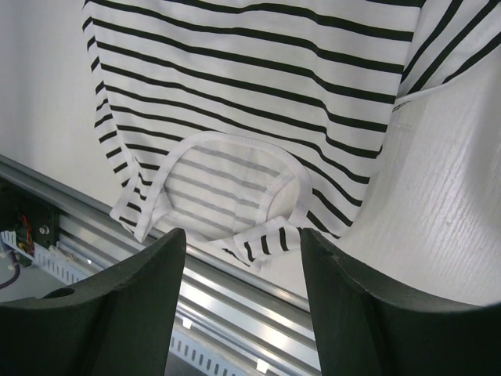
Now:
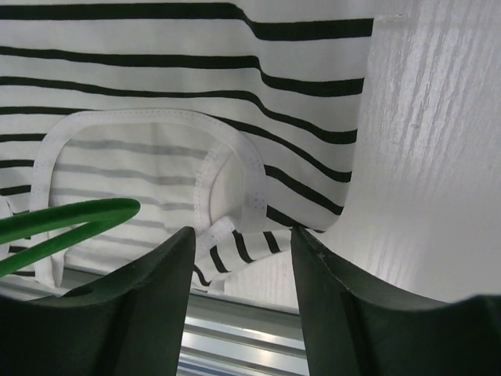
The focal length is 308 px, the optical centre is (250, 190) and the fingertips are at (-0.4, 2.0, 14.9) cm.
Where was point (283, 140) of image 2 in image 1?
[327, 176]
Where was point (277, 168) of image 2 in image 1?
[319, 191]
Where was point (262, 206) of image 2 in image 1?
[305, 211]
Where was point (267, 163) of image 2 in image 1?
[314, 187]
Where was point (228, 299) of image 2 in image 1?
[261, 277]
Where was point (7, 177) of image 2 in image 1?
[148, 157]
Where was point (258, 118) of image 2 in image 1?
[317, 160]
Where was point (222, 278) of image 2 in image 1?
[263, 259]
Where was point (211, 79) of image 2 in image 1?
[298, 132]
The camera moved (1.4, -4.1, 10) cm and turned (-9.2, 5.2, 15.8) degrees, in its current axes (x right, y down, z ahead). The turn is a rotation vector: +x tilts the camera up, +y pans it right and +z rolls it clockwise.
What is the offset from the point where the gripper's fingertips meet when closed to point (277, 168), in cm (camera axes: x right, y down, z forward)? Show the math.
Match in image 1: (319, 191)
Lens distortion: small
Without the rotation = (319, 191) rotated by (9.2, -5.2, -15.8) degrees = (282, 127)
Parallax in y = 127 - 168 = -41 px
Pixels from centre = 127 - 190 = -63 px
Depth = (focal length · move down - pixels from centre · move ahead) / parallax = (308 · (-4.1) - (-63) · 10) / (-41) = (-1262.8 - (-630)) / (-41) = -632.8 / (-41) = 15.4 cm
Right of the camera = (x - centre x) · depth / focal length = (277 - 250) · 15.4 / 308 = 1.4 cm
Down from the camera = (y - centre y) · depth / focal length = (168 - 190) · 15.4 / 308 = -1.1 cm
From the fingertips = (right, down, depth) - fingertips = (1.4, -1.1, 15.4) - (-0.4, 2.0, 14.9) = (1.8, -3.1, 0.5) cm
Would the fingertips close on that exact spot? no
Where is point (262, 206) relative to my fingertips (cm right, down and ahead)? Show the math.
Match in image 1: (305, 211)
Lens distortion: small
Without the rotation = (305, 211) rotated by (9.2, -5.2, -15.8) degrees = (274, 150)
Parallax in y = 150 - 206 = -56 px
Pixels from centre = 150 - 190 = -40 px
Depth = (focal length · move down - pixels from centre · move ahead) / parallax = (308 · (-4.1) - (-40) · 10) / (-56) = (-1262.8 - (-400)) / (-56) = -862.8 / (-56) = 15.4 cm
Right of the camera = (x - centre x) · depth / focal length = (262 - 250) · 15.4 / 308 = 0.6 cm
Down from the camera = (y - centre y) · depth / focal length = (206 - 190) · 15.4 / 308 = 0.8 cm
From the fingertips = (right, down, depth) - fingertips = (0.6, 0.8, 15.4) - (-0.4, 2.0, 14.9) = (1.0, -1.2, 0.5) cm
Would the fingertips close on that exact spot? maybe
